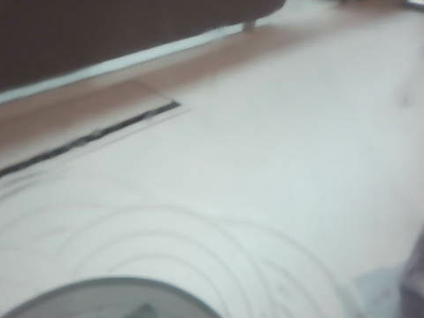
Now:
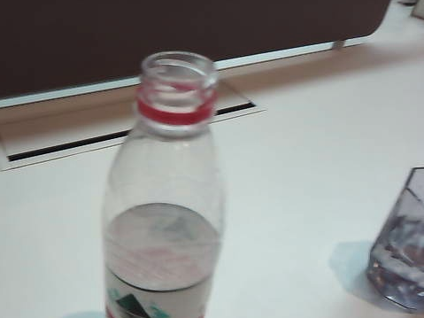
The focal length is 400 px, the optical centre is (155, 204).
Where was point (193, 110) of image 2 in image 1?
moved
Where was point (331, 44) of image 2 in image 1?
[241, 26]
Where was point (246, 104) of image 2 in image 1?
[169, 103]
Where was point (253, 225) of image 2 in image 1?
[230, 275]
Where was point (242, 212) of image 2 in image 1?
[209, 257]
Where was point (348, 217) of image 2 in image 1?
[344, 235]
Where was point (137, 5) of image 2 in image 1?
out of view
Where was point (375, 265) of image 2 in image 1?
[423, 310]
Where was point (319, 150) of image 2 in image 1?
[273, 149]
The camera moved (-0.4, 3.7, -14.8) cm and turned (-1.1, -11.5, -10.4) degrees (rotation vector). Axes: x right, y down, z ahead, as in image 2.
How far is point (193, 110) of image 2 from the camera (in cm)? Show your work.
Same point in image 1: it moved, so can't triangulate
Depth ≈ 15.4 cm
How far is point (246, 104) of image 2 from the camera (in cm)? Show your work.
Same point in image 1: (169, 103)
Lens distortion: small
Corrected for the turn = (169, 103) rotated by (1.1, 11.5, 10.4) degrees = (271, 103)
Disparity in x = 271 - 246 = 25 px
Pixels from centre = 271 - 155 = 116 px
Depth = (focal length × move right - pixels from centre × move ahead) / disparity = (400 × (-0.4) - 116 × (-14.8)) / 25 = (-160 - (-1716.8)) / 25 = 1556.8 / 25 = 62.3 cm
